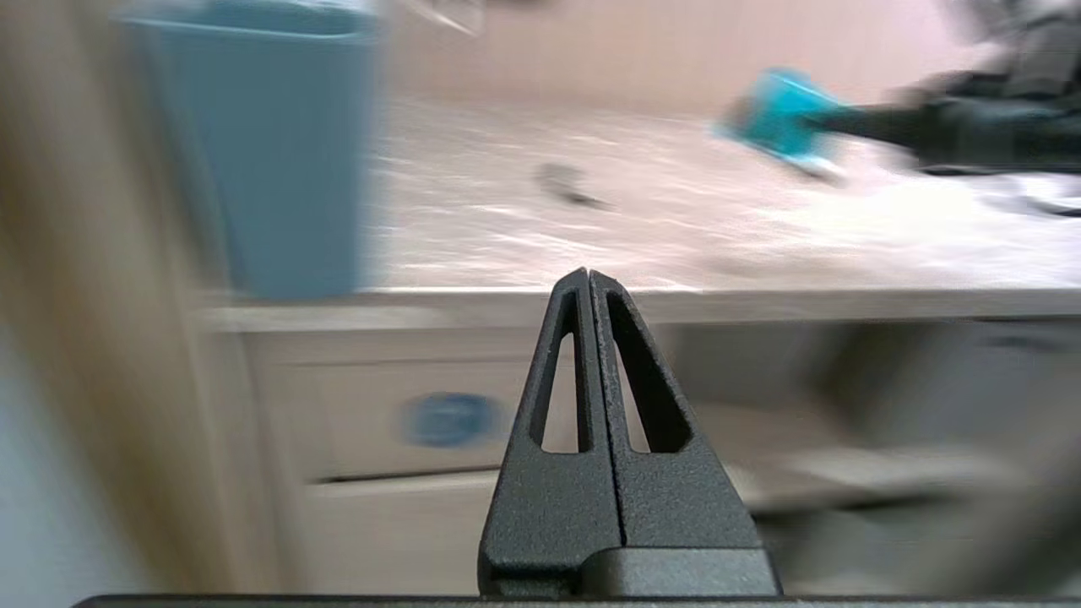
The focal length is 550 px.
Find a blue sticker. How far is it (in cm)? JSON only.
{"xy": [452, 416], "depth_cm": 58.6}
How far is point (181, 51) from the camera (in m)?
0.271
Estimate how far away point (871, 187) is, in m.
0.778
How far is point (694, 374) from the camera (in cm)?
90.7
